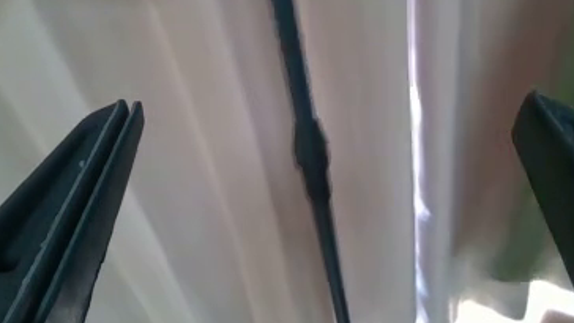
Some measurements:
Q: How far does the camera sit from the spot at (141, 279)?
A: 34.6 inches
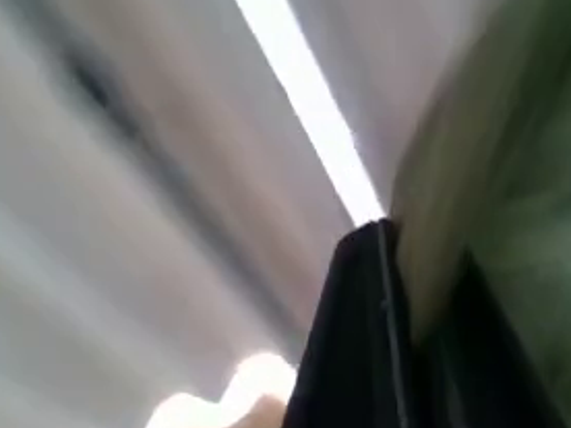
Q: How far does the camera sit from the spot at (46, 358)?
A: 43.5 inches
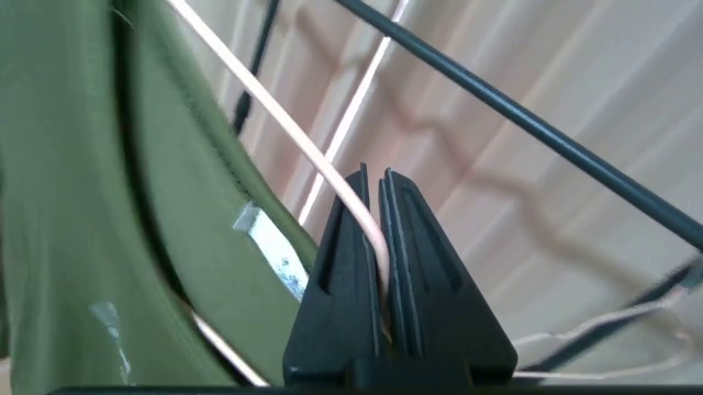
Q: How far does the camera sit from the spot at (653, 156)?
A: 21.1 inches
